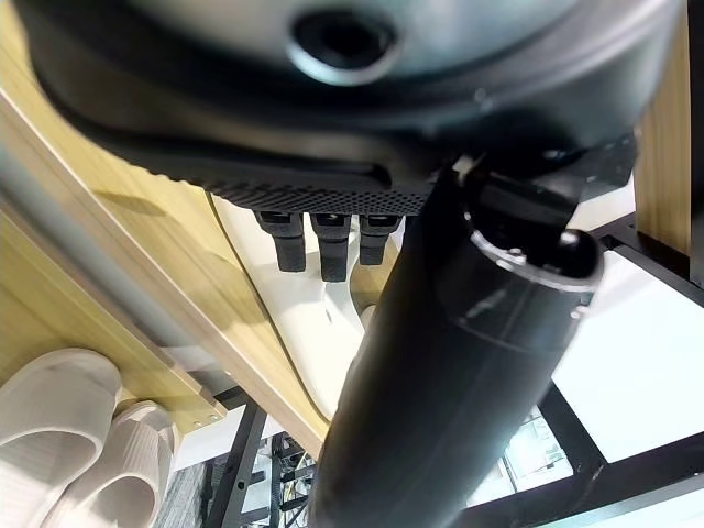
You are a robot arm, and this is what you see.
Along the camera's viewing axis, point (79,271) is thirty-eight centimetres out.
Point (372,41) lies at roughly four centimetres from the camera.
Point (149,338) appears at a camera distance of forty-three centimetres.
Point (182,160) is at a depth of five centimetres.
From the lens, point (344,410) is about seven centimetres away.
